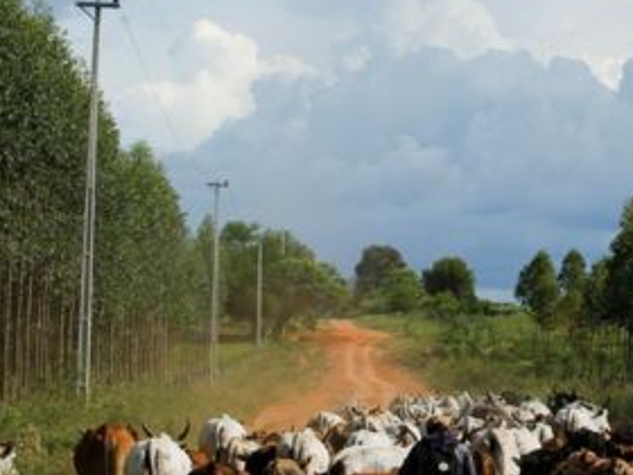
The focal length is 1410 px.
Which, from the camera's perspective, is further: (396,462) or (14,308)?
(14,308)

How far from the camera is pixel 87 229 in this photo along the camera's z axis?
33779 millimetres

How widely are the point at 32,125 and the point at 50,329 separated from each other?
14.8m

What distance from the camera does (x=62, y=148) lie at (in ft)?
130

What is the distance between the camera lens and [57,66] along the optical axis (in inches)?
1611

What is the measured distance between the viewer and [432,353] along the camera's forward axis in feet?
257

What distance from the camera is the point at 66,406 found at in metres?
31.1

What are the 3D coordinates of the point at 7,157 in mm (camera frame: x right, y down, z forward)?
(-7261, -1889, 34278)

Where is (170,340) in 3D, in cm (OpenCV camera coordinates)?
(-766, 545, 7549)

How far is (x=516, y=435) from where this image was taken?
72.0 feet

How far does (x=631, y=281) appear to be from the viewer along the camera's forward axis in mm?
50232

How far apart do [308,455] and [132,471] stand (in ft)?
9.69

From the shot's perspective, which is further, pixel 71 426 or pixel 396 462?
pixel 71 426

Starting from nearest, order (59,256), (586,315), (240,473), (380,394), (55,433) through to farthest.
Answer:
1. (240,473)
2. (55,433)
3. (59,256)
4. (380,394)
5. (586,315)

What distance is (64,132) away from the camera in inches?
1545

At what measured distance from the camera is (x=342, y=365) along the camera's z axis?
7319 centimetres

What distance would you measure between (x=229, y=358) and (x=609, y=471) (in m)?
63.5

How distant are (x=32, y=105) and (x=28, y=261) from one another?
6.24 metres

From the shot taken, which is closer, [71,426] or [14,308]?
[71,426]

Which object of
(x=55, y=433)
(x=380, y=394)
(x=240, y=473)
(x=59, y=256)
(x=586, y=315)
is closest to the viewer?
(x=240, y=473)

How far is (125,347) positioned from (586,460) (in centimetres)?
4502

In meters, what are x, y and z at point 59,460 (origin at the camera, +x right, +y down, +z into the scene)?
(-4.34, 3.79, 24.43)

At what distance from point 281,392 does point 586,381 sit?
11600mm
